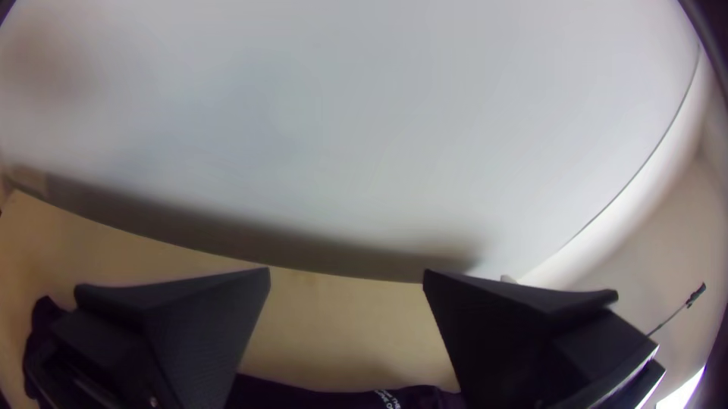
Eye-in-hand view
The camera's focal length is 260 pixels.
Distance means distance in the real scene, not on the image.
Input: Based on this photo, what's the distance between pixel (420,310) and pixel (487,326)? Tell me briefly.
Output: It's about 38.5 cm.
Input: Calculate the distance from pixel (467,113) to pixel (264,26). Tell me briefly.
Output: About 29.0 cm, straight-line.
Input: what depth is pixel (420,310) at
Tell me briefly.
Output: Estimated at 41.1 cm.
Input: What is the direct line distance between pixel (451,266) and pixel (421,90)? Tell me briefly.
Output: Roughly 52.7 cm.
